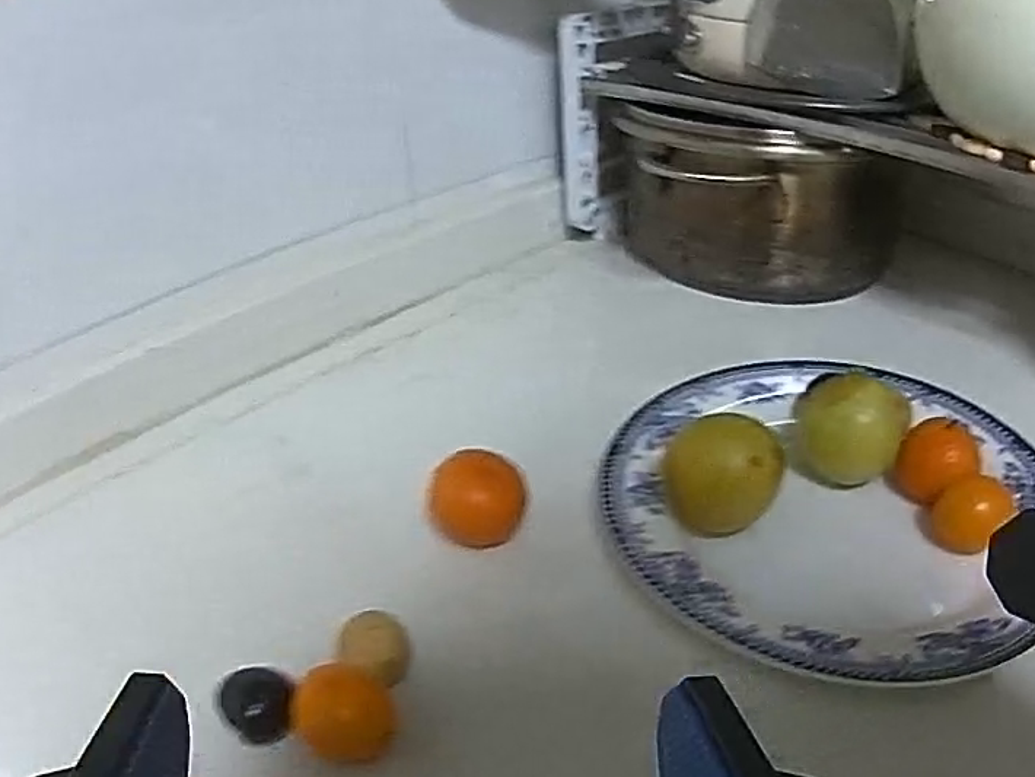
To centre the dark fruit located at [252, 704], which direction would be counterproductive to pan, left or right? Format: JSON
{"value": "right"}
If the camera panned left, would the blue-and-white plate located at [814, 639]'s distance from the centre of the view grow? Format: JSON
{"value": "yes"}
